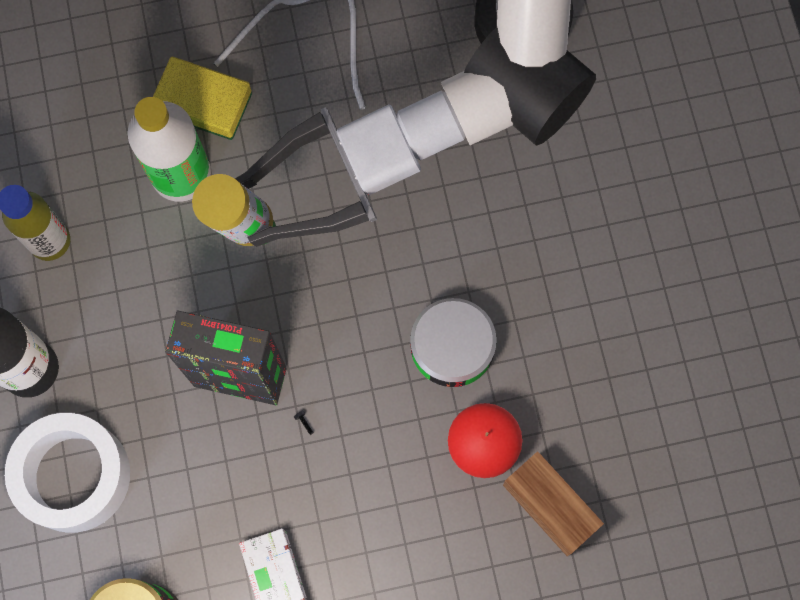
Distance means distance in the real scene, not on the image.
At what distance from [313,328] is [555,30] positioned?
1.382ft

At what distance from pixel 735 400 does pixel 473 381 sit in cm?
26.2

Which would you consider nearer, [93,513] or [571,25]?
[93,513]

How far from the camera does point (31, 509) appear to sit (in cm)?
130.1

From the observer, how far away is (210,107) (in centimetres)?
142.4

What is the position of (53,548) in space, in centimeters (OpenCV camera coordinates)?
(-33.8, 24.3, 133.9)

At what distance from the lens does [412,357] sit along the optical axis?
4.514 ft

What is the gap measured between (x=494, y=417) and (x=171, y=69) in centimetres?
50.0

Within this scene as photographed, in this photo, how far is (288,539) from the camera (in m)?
1.34

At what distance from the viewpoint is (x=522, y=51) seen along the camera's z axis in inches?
44.83

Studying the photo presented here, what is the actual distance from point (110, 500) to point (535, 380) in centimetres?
43.2

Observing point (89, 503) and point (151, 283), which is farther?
point (151, 283)

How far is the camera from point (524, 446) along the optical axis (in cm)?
135.8

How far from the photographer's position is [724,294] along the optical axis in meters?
1.39

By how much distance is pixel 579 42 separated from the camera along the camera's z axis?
57.74 inches

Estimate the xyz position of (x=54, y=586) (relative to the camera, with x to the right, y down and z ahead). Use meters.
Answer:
(-0.335, 0.278, 1.330)
